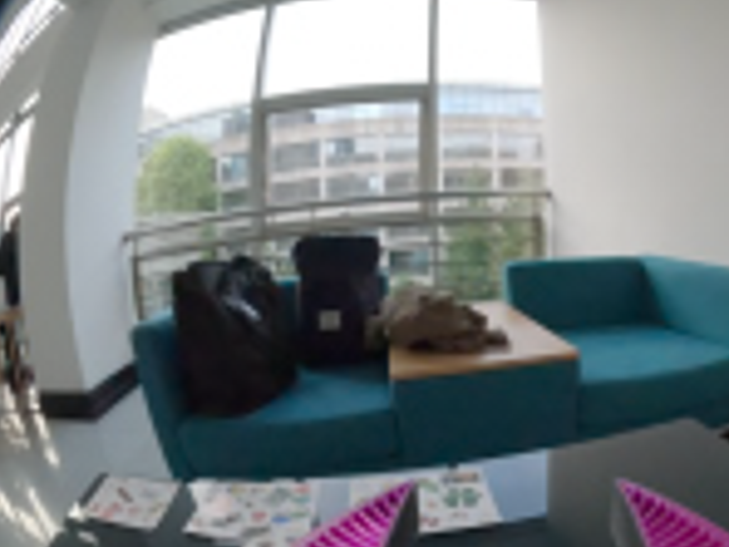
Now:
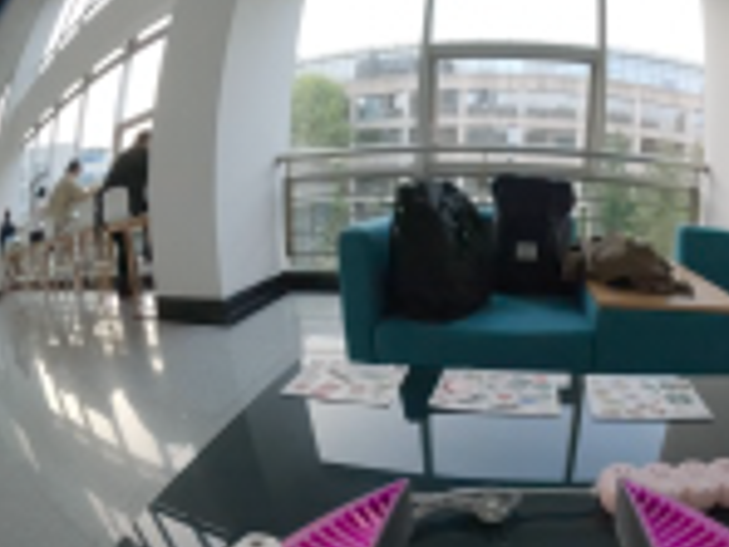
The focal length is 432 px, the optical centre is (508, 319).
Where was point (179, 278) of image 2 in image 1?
[50, 371]
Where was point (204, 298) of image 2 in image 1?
[71, 391]
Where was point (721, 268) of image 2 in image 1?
[554, 304]
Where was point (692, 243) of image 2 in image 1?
[519, 282]
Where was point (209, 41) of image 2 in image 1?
[63, 117]
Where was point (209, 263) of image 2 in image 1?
[70, 354]
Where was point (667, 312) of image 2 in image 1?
[475, 373]
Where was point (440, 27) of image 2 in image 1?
[272, 80]
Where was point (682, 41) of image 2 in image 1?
[518, 65]
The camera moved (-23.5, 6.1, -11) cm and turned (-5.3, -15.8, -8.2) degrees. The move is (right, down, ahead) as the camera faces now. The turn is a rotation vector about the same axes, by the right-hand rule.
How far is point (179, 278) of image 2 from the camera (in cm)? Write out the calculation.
In image 1: (50, 371)
Lens distortion: too large to triangulate
Depth ≈ 236.4 cm
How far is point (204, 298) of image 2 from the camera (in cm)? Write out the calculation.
In image 1: (71, 391)
Lens distortion: too large to triangulate
Depth ≈ 237.8 cm
